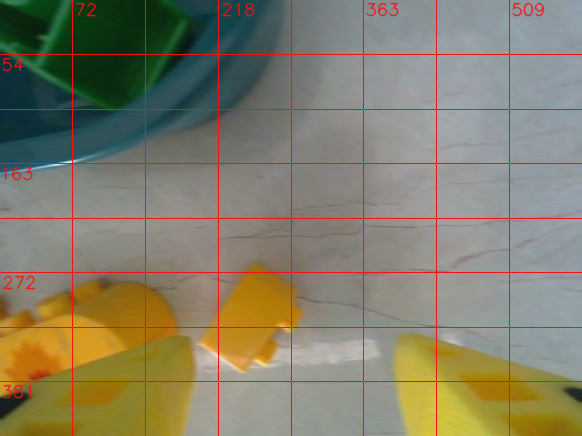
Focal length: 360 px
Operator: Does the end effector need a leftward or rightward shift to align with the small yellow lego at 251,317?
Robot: left
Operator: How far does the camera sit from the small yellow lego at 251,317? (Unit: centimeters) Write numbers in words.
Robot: twelve centimetres
